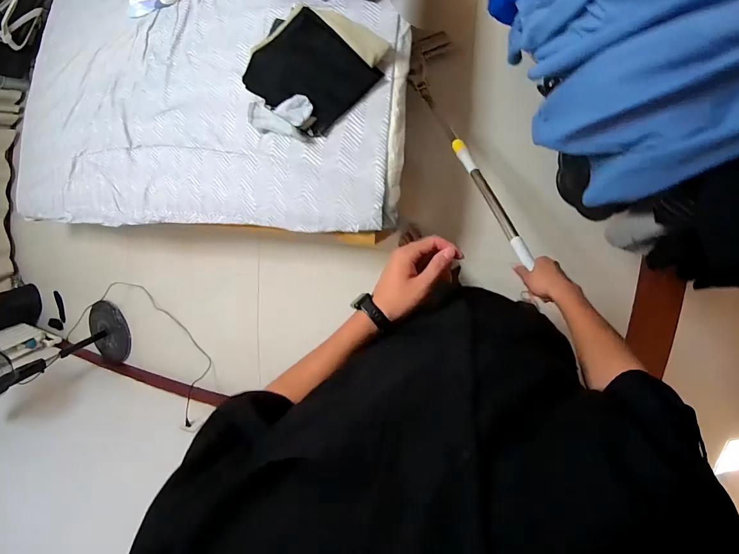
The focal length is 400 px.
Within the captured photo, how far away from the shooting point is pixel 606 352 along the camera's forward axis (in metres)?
0.452

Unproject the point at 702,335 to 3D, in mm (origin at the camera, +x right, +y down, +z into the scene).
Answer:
(1352, 248, 1176)

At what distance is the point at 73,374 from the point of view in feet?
5.033

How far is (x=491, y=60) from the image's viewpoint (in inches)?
47.65

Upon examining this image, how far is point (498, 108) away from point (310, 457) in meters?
1.354

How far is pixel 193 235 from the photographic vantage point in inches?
62.92

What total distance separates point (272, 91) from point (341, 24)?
0.246m

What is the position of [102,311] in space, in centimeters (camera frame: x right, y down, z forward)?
(-148.0, 18.8, 180.2)

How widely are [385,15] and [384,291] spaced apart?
0.824 m

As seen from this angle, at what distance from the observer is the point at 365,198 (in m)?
0.979

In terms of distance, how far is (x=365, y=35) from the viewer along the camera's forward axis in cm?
85.6

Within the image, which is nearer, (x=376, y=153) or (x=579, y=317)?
(x=579, y=317)

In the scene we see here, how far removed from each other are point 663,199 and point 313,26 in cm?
88.4

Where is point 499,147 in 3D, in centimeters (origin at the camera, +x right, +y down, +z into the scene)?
(47.9, -48.9, 136.5)

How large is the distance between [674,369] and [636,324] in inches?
15.69

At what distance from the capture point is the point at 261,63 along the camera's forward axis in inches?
36.07

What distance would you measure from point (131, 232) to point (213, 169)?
37.87 inches

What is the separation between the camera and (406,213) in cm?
174.1

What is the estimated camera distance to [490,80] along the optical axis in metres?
1.241
